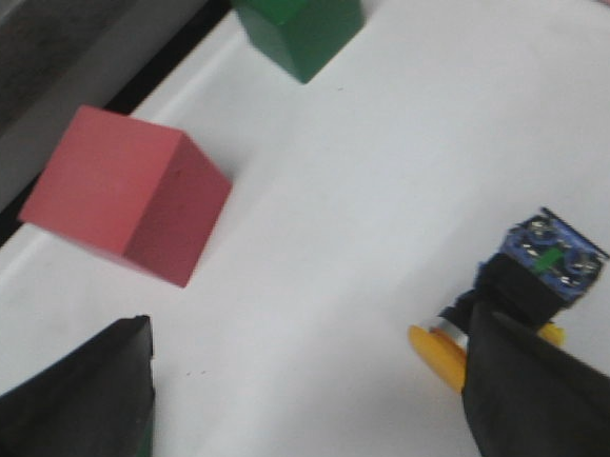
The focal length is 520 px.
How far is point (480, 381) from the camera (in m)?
0.106
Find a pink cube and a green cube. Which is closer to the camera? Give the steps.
Pink cube: at (128, 189), depth: about 22.5 cm
Green cube: at (300, 34), depth: about 26.2 cm
Comparison: 22.5 < 26.2
Answer: pink cube
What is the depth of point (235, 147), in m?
0.292
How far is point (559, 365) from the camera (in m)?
0.084
